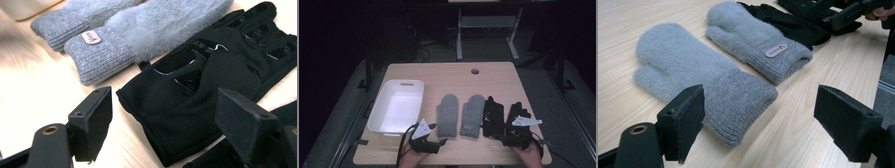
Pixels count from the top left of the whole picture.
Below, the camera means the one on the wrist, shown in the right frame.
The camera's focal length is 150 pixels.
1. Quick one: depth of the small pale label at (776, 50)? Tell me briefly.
Depth: 21.1 cm.
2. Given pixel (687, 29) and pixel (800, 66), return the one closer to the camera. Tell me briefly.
Pixel (800, 66) is closer.
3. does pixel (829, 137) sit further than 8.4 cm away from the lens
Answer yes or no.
Yes
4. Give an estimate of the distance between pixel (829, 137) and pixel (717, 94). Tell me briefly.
Estimated: 13.1 cm.
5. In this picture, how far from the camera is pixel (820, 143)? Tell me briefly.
16.0 cm.
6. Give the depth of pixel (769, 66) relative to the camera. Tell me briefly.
19.8 cm, roughly.
